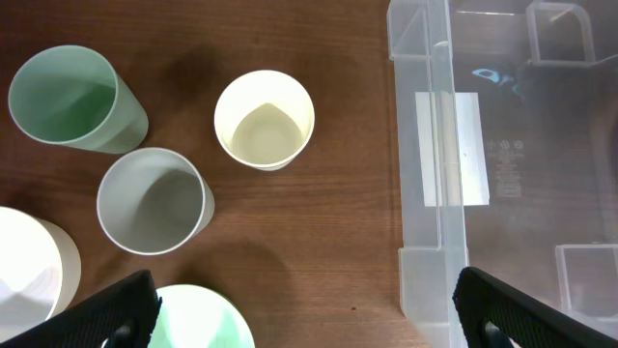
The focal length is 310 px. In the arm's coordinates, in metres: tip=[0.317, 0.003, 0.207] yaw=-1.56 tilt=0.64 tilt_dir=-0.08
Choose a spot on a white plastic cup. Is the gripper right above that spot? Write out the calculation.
White plastic cup: at (265, 115)
Going straight down, the gripper lands at: (292, 248)
Gap right in the picture: about -0.031 m
Gap up in the picture: about 0.130 m
Picture right, in the arm's axes = (cos(yaw), sin(yaw)) = (cos(-1.56), sin(-1.56)) = (0.011, -1.000)
Picture up, in the arm's axes = (-sin(yaw), cos(yaw)) = (1.000, 0.011)
Move = gap right * picture right + gap up * picture up = -0.031 * (0.011, -1.000) + 0.130 * (1.000, 0.011) = (0.130, 0.032) m
New position = tip + move = (0.317, 0.003) + (0.130, 0.032) = (0.447, 0.035) m
Distance to move = sqrt(0.130^2 + 0.032^2) = 0.134 m
Lined up (within 0.02 m)? 0.134 >= 0.02, so no
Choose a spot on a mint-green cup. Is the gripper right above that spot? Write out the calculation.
Mint-green cup: at (75, 109)
Going straight down, the gripper lands at: (292, 248)
Gap right in the picture: about -0.203 m
Gap up in the picture: about 0.124 m
Picture right, in the arm's axes = (cos(yaw), sin(yaw)) = (cos(-1.56), sin(-1.56)) = (0.011, -1.000)
Picture up, in the arm's axes = (-sin(yaw), cos(yaw)) = (1.000, 0.011)
Move = gap right * picture right + gap up * picture up = -0.203 * (0.011, -1.000) + 0.124 * (1.000, 0.011) = (0.122, 0.204) m
New position = tip + move = (0.317, 0.003) + (0.122, 0.204) = (0.439, 0.207) m
Distance to move = sqrt(0.122^2 + 0.204^2) = 0.238 m
Lined up (within 0.02 m)? 0.238 >= 0.02, so no
